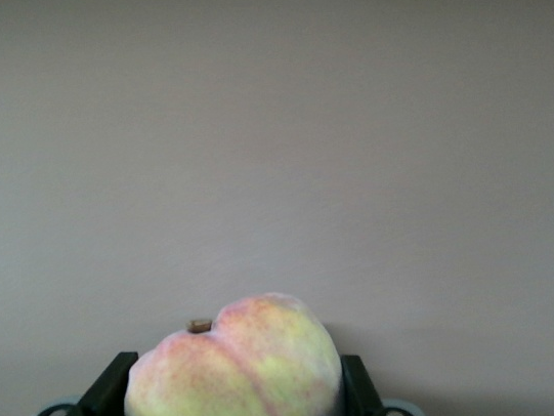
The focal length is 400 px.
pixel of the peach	x=237, y=381
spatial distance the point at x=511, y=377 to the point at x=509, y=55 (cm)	17.8
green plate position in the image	no green plate in view
